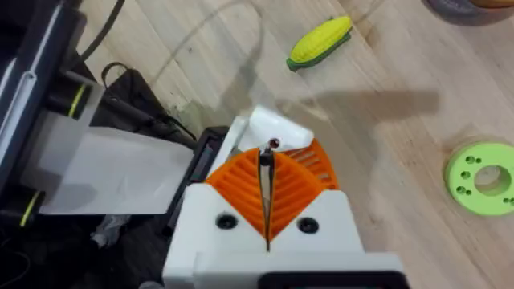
Question: the yellow corn vegetable at (x=329, y=35) how wide
(in cm) No need to be exact. Number only.
Answer: 4

Question: Check the length of the yellow corn vegetable at (x=329, y=35). (in cm) No need to be exact. Number only.
Answer: 9

Question: Guess how far the yellow corn vegetable at (x=329, y=35) is from the lens. (in cm) No need to be exact. Number only.
Answer: 35

